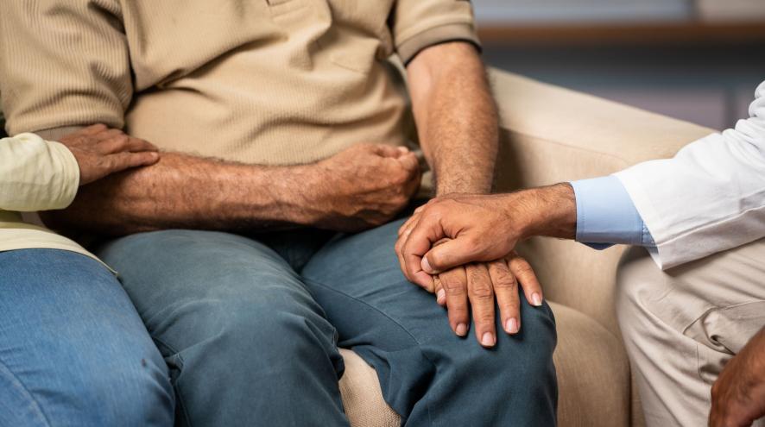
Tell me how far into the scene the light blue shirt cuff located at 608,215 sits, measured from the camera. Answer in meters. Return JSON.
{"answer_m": 1.88}
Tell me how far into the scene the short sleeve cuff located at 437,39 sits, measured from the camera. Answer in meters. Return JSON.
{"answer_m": 2.28}
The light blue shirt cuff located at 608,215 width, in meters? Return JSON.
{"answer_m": 0.10}
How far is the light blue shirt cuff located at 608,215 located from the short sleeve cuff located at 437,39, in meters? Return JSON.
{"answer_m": 0.55}
